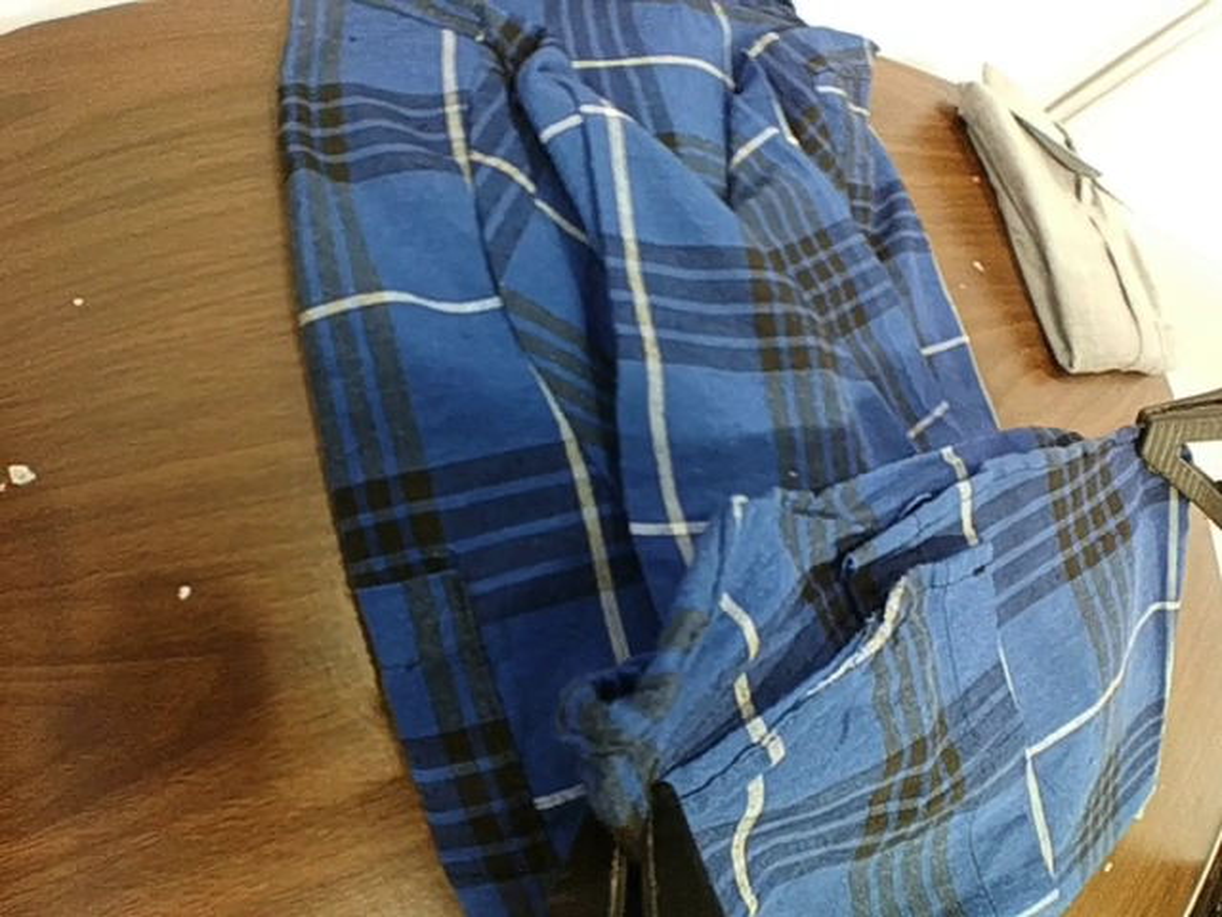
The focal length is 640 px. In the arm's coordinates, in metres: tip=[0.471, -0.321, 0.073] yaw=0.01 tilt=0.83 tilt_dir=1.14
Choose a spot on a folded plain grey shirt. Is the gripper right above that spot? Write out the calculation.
Folded plain grey shirt: at (1074, 230)
Going straight down, the gripper lands at: (541, 769)
Offset right in the image ≈ 0.325 m
Offset up in the image ≈ 0.274 m
Image right, in the arm's axes = (cos(yaw), sin(yaw)) = (cos(0.01), sin(0.01)) = (1.000, 0.010)
Image up, in the arm's axes = (-sin(yaw), cos(yaw)) = (-0.010, 1.000)
Move = offset right × image right + offset up × image up = 0.325 × (1.000, 0.010) + 0.274 × (-0.010, 1.000) = (0.322, 0.277) m
Target = tip + move = (0.471, -0.321) + (0.322, 0.277) = (0.793, -0.044) m
Length of the move = √(0.322² + 0.277²) = 0.425 m
Lined up (within 0.02 m)? 0.425 ≥ 0.02, so no
